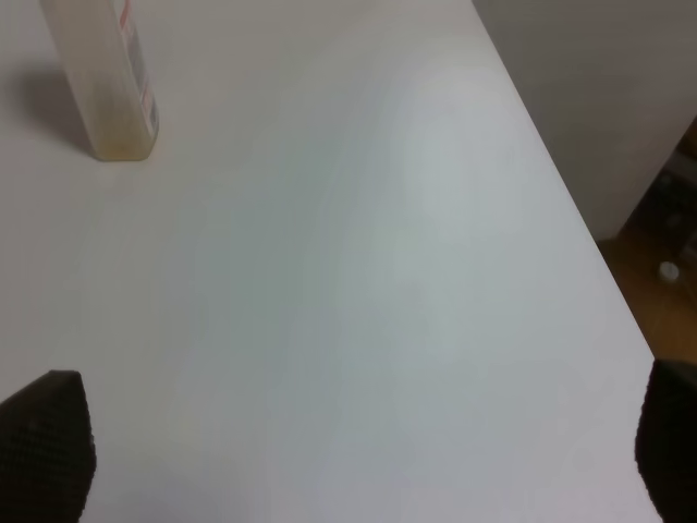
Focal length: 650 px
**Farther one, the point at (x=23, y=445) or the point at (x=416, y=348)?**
The point at (x=416, y=348) is further.

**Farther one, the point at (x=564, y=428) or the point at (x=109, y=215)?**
The point at (x=109, y=215) is further.

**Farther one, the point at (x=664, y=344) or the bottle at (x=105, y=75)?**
The point at (x=664, y=344) is further.

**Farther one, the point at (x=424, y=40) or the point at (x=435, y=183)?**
The point at (x=424, y=40) is further.

